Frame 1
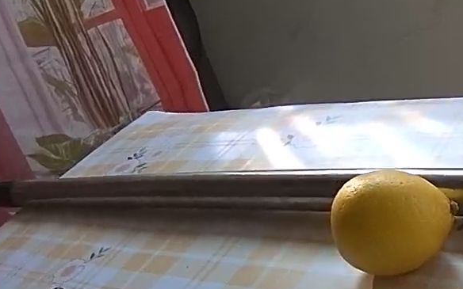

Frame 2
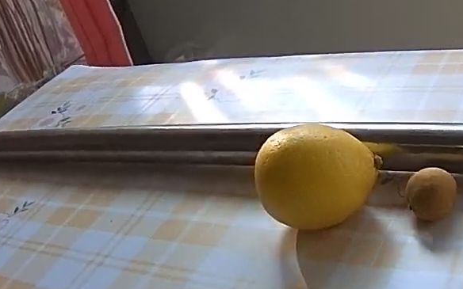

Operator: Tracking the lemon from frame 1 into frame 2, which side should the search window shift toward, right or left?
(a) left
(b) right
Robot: (a)
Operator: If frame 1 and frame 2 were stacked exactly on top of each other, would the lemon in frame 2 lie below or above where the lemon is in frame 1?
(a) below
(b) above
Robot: (b)
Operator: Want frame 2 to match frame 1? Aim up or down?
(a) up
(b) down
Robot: (a)
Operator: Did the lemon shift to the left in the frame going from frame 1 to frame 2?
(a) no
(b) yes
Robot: (b)
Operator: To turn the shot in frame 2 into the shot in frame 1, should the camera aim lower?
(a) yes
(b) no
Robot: (b)
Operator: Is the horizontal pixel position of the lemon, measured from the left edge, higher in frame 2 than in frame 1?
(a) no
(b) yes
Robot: (a)
